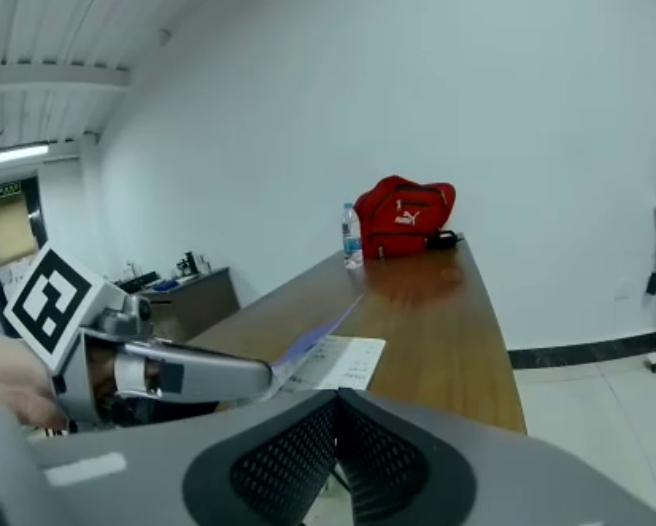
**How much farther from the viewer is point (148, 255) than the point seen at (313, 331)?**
172.7 centimetres

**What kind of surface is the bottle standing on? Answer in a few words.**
A brown wooden table

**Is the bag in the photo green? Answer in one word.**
No

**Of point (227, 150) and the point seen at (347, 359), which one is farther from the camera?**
point (227, 150)

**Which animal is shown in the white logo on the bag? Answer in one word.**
Puma

